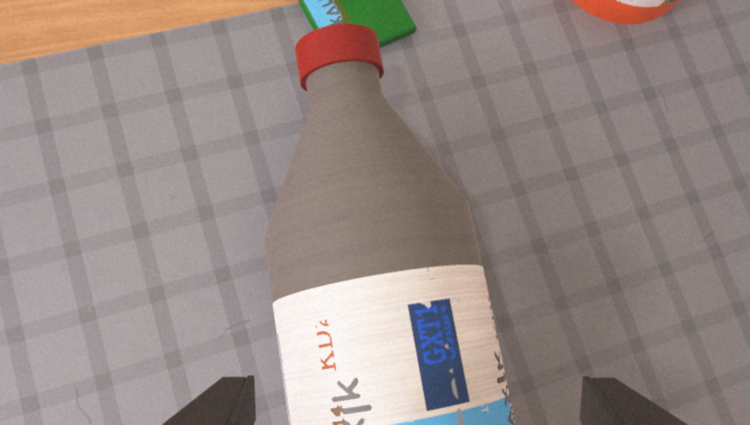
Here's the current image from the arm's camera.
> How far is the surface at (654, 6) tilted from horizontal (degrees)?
89°.
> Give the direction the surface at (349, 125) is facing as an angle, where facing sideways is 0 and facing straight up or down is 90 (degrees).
62°.
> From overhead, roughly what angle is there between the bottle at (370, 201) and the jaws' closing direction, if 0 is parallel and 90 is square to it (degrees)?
80°.
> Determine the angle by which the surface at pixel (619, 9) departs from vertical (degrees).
0°.
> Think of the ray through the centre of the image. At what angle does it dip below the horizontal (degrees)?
74°.
